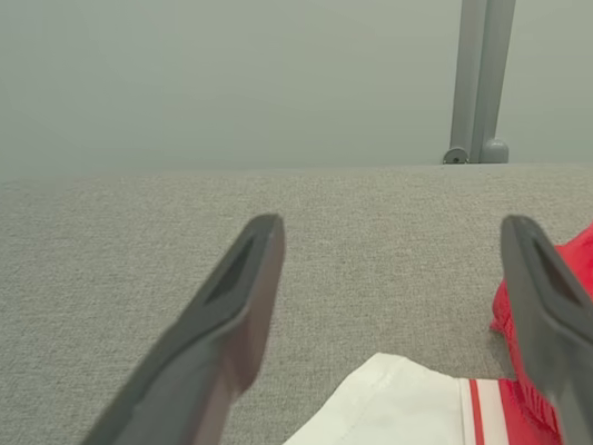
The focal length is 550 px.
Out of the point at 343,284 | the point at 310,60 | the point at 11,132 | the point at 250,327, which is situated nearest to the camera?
the point at 250,327

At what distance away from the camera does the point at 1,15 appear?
691 mm

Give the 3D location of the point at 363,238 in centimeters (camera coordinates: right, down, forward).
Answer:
(4.4, 1.0, 35.4)

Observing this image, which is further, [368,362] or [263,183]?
[263,183]

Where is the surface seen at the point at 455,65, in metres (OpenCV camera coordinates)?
(0.209, -0.208, 0.689)

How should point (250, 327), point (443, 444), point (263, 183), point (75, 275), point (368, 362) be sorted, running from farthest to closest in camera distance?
point (263, 183), point (75, 275), point (368, 362), point (443, 444), point (250, 327)

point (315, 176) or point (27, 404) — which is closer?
point (27, 404)

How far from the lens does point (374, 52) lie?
2.249ft

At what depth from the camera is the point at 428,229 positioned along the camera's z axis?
0.357 meters

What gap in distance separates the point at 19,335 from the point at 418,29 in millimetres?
555

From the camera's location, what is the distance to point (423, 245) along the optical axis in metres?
0.344

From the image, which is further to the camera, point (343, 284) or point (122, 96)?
point (122, 96)

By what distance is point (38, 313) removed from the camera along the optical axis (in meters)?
0.323

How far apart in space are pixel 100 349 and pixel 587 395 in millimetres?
267

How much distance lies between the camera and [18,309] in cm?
32.7

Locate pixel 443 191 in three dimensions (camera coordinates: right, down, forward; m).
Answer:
(0.113, -0.024, 0.408)

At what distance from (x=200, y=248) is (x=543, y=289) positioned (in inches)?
11.55

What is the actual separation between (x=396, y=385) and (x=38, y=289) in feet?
0.722

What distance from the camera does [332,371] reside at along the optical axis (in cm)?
26.6

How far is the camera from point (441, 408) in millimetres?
229

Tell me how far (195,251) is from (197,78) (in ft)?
1.377

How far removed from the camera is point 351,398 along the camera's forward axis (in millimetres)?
244

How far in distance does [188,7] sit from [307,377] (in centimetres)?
54.3
